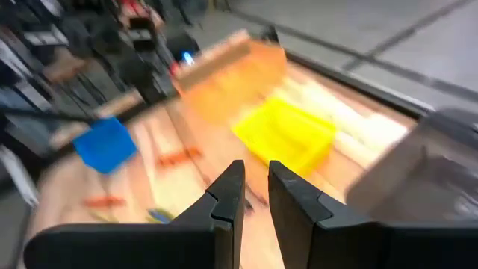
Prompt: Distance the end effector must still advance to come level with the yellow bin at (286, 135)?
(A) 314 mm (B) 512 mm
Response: A

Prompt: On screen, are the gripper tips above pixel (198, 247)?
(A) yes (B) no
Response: A

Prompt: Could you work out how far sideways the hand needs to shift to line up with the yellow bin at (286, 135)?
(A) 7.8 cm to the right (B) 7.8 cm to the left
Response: A

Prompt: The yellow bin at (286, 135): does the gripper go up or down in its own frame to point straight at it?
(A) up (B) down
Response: B

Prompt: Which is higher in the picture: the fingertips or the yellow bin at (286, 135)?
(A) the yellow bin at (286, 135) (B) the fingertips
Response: A

